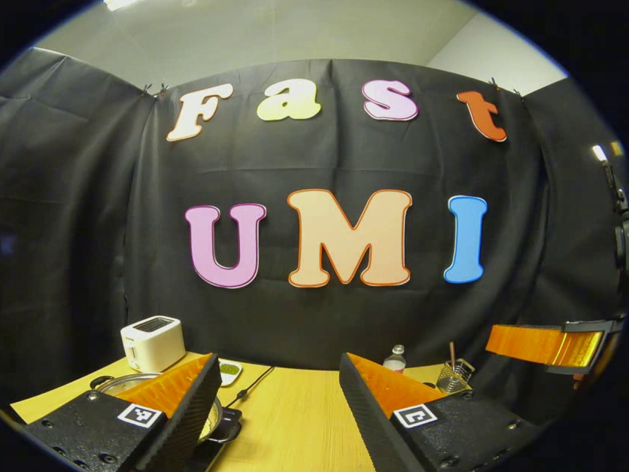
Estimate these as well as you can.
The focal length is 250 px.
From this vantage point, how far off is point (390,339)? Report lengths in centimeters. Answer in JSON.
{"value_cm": 63.6}
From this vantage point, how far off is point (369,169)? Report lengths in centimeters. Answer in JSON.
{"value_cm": 67.2}
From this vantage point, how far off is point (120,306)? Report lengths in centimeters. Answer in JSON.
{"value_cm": 69.0}
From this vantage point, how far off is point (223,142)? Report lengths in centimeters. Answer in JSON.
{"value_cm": 73.0}
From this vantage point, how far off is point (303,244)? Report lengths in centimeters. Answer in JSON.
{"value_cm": 66.3}
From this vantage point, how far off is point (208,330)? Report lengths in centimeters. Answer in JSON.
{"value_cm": 69.4}
